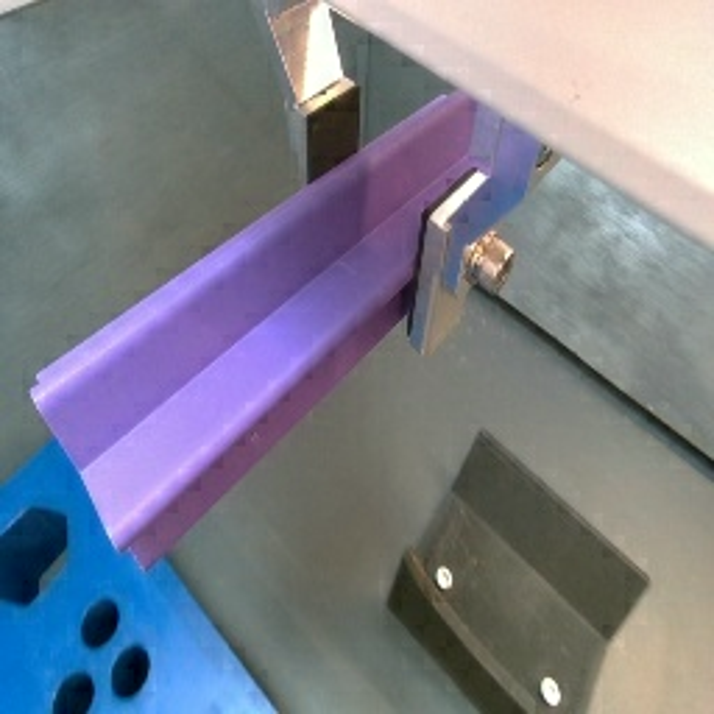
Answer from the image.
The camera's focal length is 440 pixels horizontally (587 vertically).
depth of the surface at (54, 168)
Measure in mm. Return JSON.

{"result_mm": 296}

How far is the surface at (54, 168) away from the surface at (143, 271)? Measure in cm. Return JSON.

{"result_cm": 7.5}

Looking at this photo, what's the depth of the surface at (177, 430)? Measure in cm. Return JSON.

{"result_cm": 10.9}

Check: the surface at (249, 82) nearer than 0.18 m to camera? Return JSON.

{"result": false}

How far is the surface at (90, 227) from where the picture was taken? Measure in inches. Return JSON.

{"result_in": 12.2}

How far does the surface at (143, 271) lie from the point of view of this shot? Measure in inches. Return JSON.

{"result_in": 13.0}

